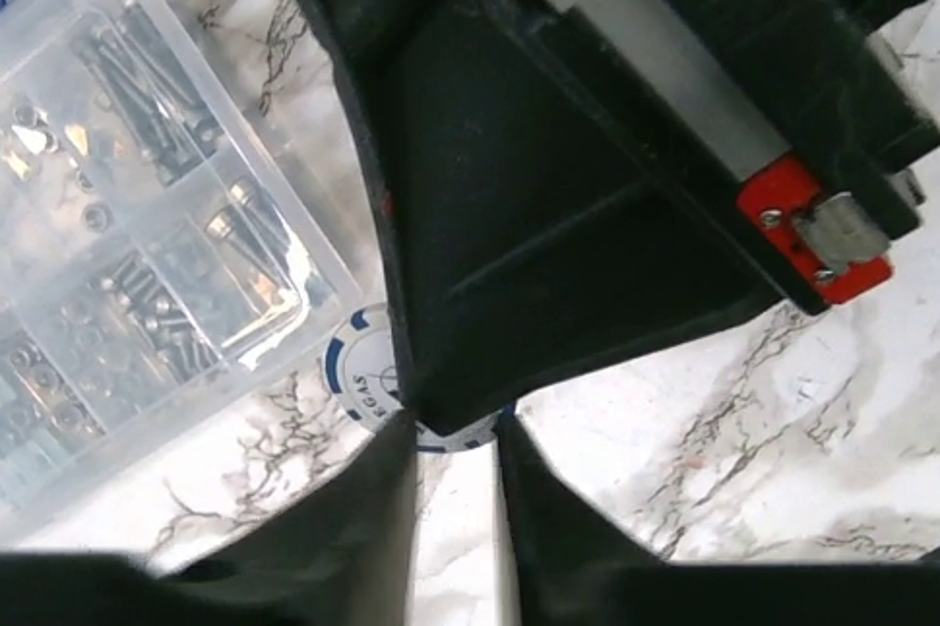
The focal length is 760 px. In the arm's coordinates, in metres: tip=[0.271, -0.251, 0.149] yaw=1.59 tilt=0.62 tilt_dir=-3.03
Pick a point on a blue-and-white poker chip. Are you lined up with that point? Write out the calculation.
Blue-and-white poker chip: pixel (365, 404)
Spot straight below the gripper: (457, 432)
Offset right in the image ≈ -0.018 m
Offset up in the image ≈ 0.005 m
Image right, in the arm's axes = (cos(yaw), sin(yaw)) = (cos(1.59), sin(1.59)) = (-0.019, 1.000)
Image up, in the arm's axes = (-sin(yaw), cos(yaw)) = (-1.000, -0.019)
Move = offset right × image right + offset up × image up = -0.018 × (-0.019, 1.000) + 0.005 × (-1.000, -0.019) = (-0.005, -0.018) m
Goal = tip + move = (0.271, -0.251) + (-0.005, -0.018) = (0.266, -0.269) m
Distance to move = √((-0.005)² + (-0.018)²) = 0.019 m
Lined up (within 0.02 m)? 0.019 < 0.02, so yes
